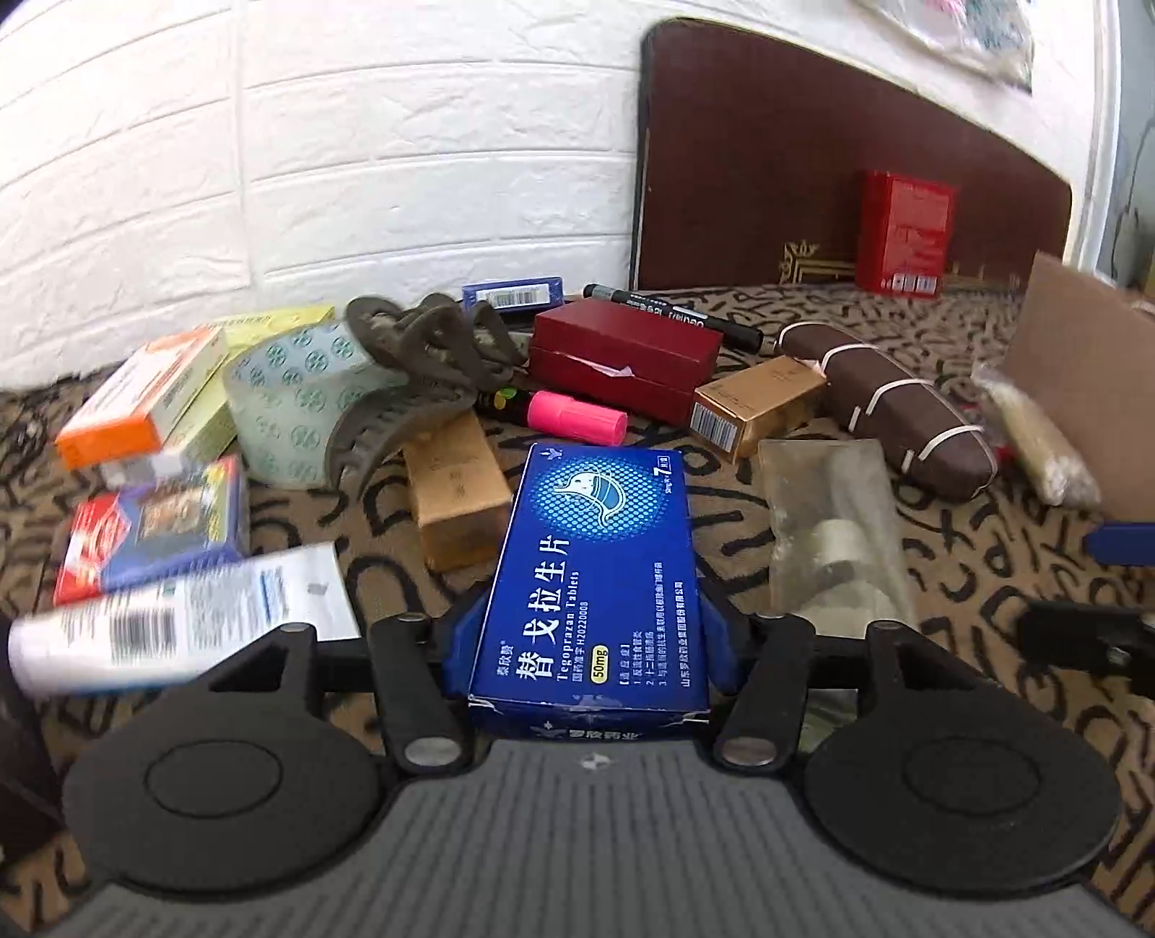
**Question:** I'd like to know the width of the cardboard container at pixel (459, 493). [inches]
**Answer:** 1.3in

**Question:** Could you check which is nearer to the camera, the blue tablet box at pixel (591, 633) or the cardboard container at pixel (459, 493)?
**Answer:** The blue tablet box

